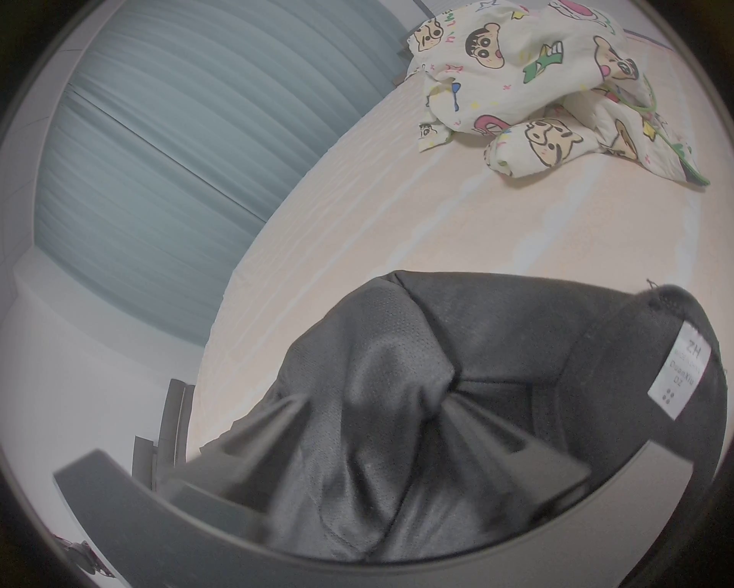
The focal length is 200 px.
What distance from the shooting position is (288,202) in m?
0.782

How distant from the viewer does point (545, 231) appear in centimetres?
8.5

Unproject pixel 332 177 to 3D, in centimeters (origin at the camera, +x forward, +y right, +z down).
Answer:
(44.9, -8.7, -29.1)

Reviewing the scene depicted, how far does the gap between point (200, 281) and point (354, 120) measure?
1.740 metres

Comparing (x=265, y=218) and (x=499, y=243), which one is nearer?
(x=499, y=243)

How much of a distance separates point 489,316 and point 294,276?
10.43 inches

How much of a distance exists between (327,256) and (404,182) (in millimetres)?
128

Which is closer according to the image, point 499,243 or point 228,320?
point 499,243

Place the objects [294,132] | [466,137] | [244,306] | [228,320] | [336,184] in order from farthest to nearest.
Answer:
[294,132], [228,320], [244,306], [336,184], [466,137]

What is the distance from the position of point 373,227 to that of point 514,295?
0.518 ft

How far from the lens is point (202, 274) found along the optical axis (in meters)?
1.371

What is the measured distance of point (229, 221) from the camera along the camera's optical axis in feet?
3.938

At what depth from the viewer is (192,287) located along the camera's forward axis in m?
1.398

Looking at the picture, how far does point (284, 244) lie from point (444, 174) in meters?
0.374

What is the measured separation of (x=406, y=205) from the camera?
0.183m

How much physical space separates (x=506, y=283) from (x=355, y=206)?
0.751ft

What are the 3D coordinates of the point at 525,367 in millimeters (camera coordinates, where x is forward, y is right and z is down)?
(70, 70, 32)

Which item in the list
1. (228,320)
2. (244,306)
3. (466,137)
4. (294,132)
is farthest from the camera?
(294,132)

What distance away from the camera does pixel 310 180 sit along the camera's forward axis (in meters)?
0.687

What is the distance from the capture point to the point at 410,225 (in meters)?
0.165

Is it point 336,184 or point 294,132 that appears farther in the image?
point 294,132

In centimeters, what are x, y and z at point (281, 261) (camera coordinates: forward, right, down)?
(38.2, -17.5, -6.7)

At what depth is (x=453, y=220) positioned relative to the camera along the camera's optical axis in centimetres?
13.5
